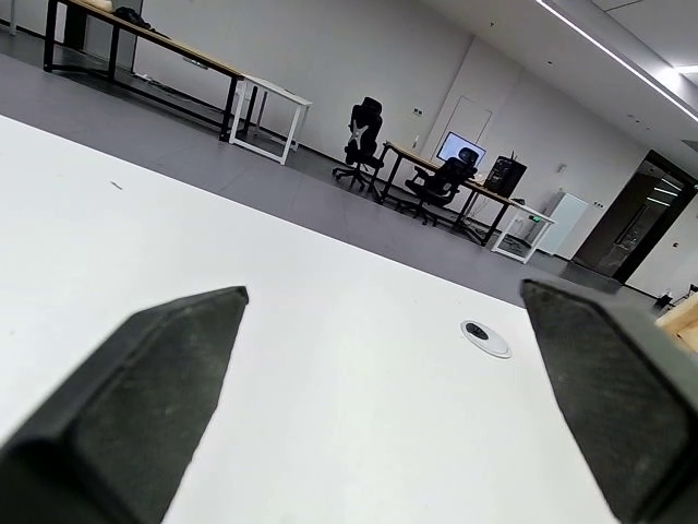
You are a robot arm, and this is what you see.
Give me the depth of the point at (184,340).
The camera is 6.8 centimetres from the point at (184,340).
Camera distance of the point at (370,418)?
The camera is 21.3 centimetres from the point at (370,418).
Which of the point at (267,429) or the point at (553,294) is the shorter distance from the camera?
It's the point at (553,294).
